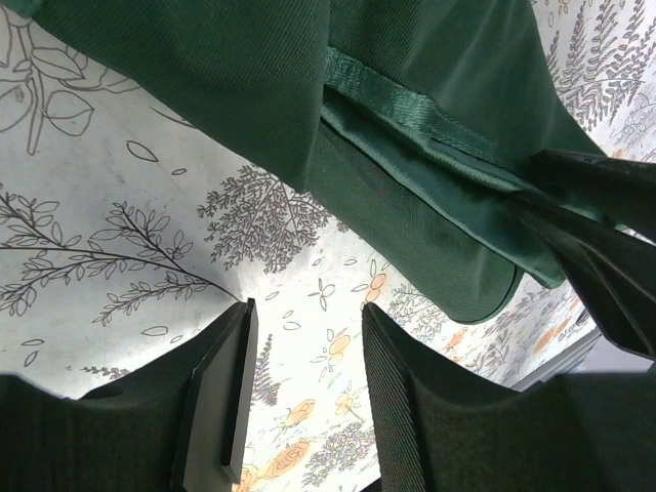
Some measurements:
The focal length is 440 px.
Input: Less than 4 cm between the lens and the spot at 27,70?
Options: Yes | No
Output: No
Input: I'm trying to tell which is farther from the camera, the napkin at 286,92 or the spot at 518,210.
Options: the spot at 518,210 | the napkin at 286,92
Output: the spot at 518,210
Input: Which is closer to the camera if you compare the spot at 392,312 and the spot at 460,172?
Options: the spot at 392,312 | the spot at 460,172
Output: the spot at 460,172
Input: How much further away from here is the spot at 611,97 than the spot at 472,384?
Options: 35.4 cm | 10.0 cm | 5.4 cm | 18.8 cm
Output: 18.8 cm
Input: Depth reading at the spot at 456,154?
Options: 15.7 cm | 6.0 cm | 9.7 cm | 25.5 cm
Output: 15.7 cm
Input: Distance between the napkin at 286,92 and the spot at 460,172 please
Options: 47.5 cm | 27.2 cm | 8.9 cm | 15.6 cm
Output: 8.9 cm
